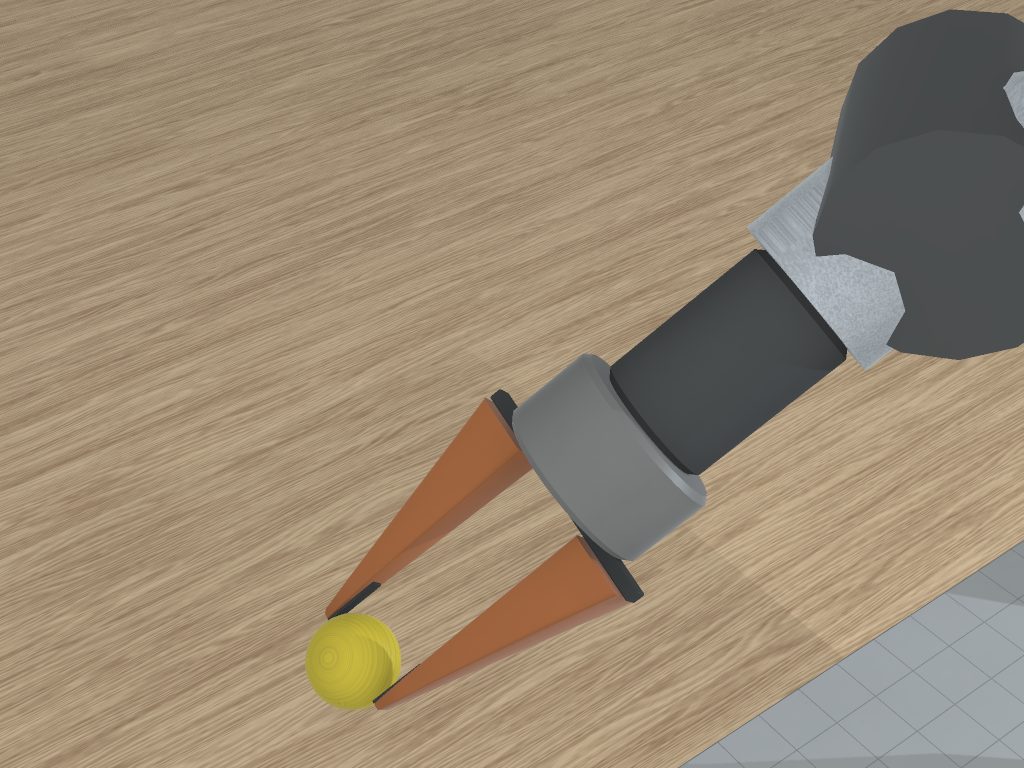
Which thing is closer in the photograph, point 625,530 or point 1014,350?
point 625,530

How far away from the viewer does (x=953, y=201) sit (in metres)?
0.468

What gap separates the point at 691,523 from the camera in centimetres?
225.5

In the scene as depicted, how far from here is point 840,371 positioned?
255.5 cm

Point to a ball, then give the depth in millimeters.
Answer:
(352, 660), 555 millimeters

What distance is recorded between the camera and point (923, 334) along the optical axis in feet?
1.650

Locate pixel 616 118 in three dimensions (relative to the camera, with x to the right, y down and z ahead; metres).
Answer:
(0.258, -0.656, 3.402)

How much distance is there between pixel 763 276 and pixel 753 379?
0.038 meters

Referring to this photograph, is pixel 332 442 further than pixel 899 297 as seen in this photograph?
Yes

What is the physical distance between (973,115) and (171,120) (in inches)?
128.81

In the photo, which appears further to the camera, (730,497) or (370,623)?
(730,497)

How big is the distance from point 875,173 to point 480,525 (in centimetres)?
184.0

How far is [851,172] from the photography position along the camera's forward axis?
472 mm

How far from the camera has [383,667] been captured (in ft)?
1.837

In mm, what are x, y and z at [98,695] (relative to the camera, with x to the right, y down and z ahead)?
(-609, 459, 2029)

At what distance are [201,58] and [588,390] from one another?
3.523 meters

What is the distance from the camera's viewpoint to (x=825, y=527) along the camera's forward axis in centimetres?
223.2

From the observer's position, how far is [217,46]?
12.684ft
